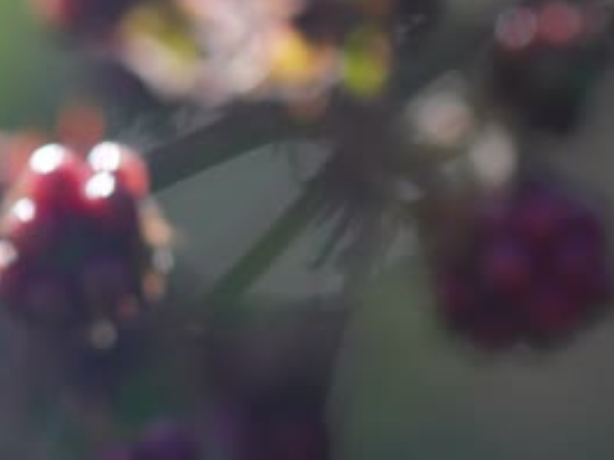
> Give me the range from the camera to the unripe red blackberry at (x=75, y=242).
Estimated at 28.1 cm.
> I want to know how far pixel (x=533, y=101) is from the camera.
The camera is 29.5 cm from pixel (x=533, y=101).
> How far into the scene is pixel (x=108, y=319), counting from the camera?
27.6 cm from the camera.
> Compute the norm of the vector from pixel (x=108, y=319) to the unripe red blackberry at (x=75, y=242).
My estimate is 0.8 cm.
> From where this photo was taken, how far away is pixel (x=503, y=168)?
29.4 cm.
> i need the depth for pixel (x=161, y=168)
28.4 cm from the camera.
